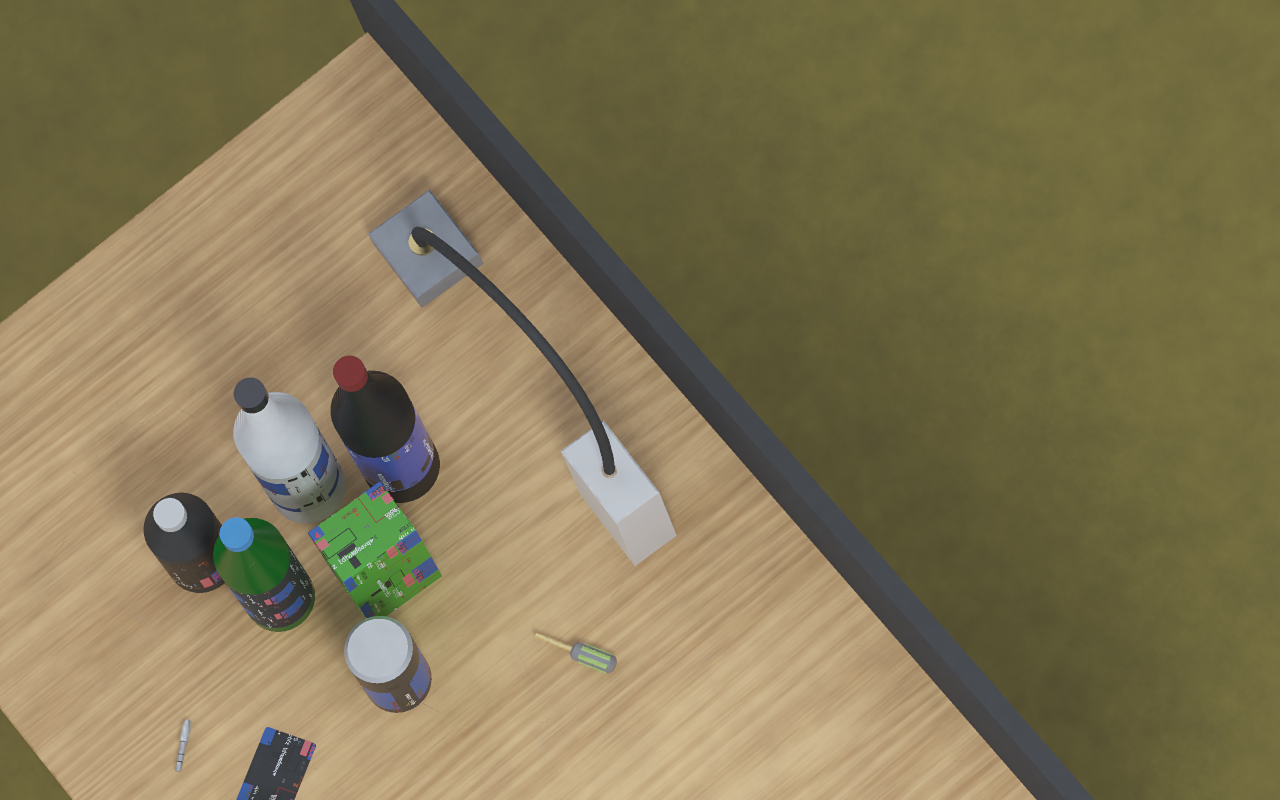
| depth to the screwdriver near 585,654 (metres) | 4.95 |
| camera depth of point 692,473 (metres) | 5.01 |
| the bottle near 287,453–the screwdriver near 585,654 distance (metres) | 0.35 |
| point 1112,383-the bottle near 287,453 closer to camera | bottle near 287,453 |
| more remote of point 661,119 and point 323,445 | point 661,119 |
